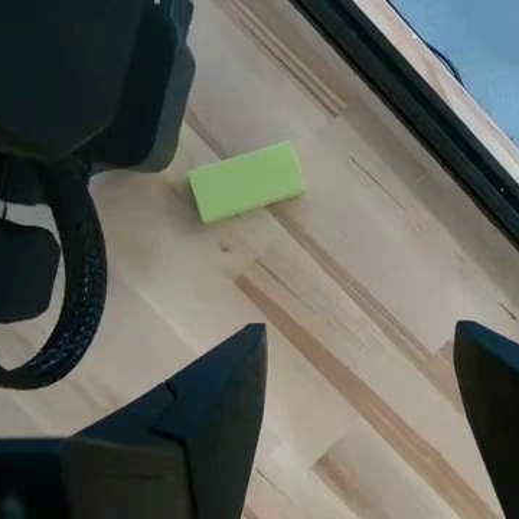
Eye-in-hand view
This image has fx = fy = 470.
Physically, the yellow-green block at <237, 185> is about 6 centimetres in length.
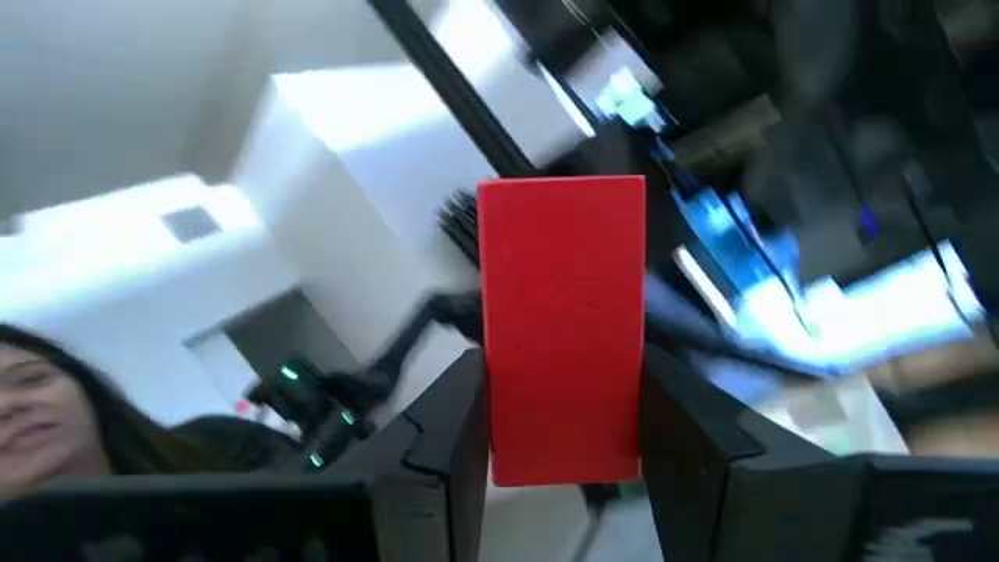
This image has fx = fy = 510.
Physically, the red block at <559, 224> is about 6 centimetres in length.
